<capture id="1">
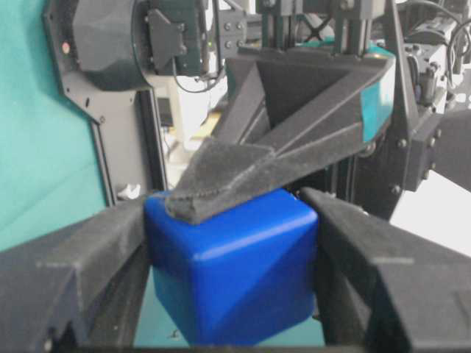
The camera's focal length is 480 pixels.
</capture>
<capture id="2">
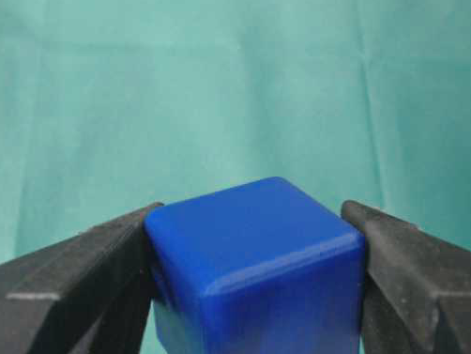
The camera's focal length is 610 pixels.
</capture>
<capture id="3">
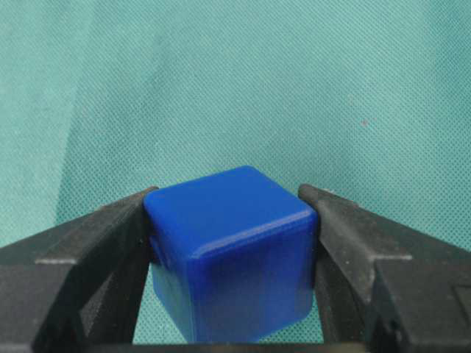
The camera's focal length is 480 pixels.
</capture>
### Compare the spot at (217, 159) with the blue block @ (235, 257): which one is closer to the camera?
blue block @ (235, 257)

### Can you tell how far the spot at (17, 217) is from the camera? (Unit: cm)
20.5

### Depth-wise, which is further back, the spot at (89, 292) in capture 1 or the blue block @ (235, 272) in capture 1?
blue block @ (235, 272) in capture 1

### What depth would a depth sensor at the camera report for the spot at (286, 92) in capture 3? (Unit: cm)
22.1

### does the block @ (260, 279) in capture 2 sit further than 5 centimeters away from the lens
Yes.

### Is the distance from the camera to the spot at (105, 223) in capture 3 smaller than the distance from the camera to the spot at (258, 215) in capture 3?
Yes.

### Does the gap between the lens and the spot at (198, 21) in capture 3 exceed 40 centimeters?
No.

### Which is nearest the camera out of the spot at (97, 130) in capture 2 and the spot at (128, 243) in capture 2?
spot at (128, 243) in capture 2

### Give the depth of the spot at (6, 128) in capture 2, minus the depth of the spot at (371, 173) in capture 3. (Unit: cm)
19.3

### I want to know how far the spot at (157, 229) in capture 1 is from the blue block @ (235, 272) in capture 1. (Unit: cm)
2.5

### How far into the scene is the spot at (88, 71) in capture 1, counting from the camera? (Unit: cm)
53.1

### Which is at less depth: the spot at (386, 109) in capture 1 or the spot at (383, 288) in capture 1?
spot at (383, 288) in capture 1

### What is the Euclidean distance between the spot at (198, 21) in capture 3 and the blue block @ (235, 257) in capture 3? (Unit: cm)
14.3

